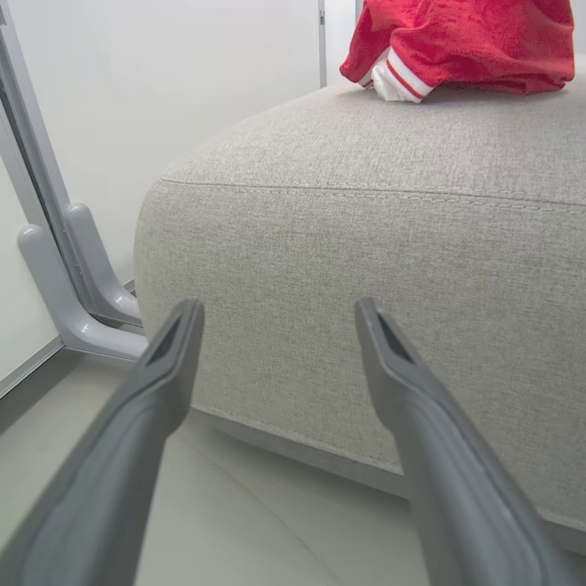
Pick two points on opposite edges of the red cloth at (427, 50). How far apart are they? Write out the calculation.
Physical span ≈ 18.5 cm
Edge pixels: (349, 50), (572, 50)
Span in the image = 572 − 349 = 223 px
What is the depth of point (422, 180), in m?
0.239
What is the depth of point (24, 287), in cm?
51.1
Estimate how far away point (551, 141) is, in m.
0.236
